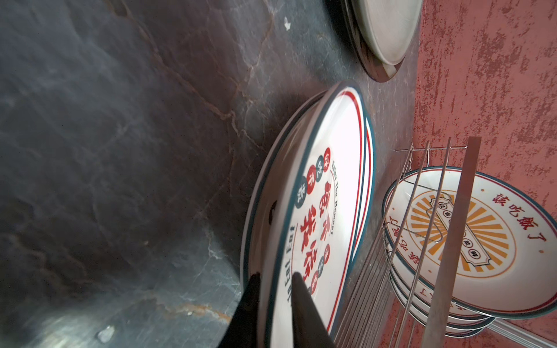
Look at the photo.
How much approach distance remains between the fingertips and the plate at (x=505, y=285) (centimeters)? 8.8 cm
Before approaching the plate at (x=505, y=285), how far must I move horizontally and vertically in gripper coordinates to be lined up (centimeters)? 27.7 cm right, then 13.0 cm down
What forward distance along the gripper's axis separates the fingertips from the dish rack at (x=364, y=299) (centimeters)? 18.5 cm
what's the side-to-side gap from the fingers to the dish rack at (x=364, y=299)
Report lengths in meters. 0.183 m right
